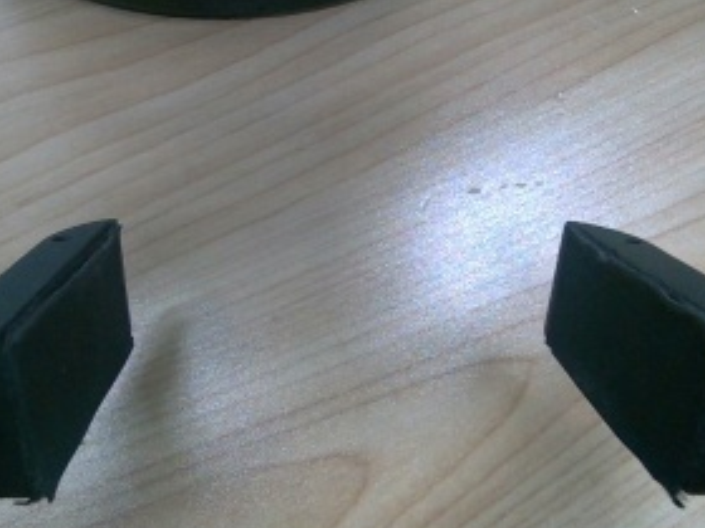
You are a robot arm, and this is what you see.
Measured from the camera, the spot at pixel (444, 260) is 0.128 m away.
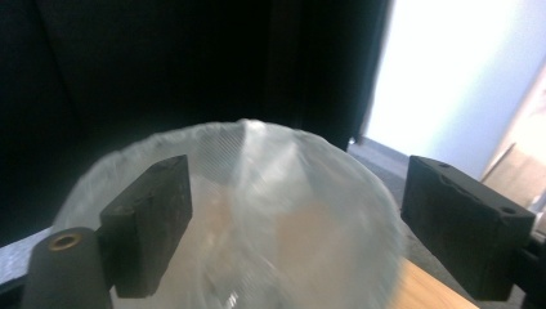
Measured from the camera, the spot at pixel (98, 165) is 0.228 m away.
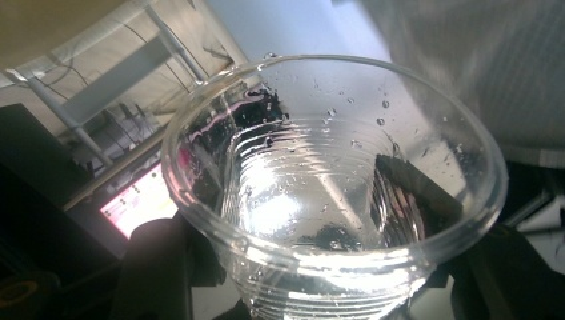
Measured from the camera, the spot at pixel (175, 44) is 1.728 m away.
